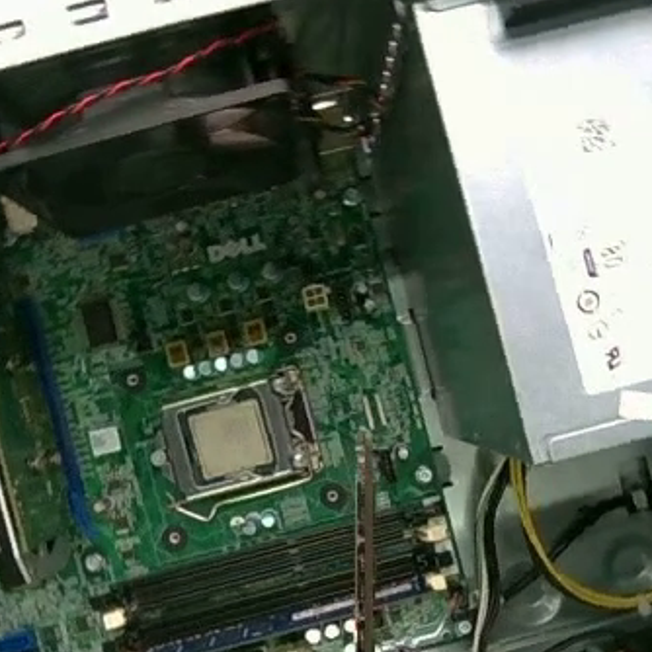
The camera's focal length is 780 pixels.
Which horizontal direction in the frame leads the CPU socket to the green motherboard at pixel (129, 414)?
A) right
B) left
B)
Is the CPU socket too wide for the robot's fingers, which open to 2.3cm?
A) No
B) Yes
B)
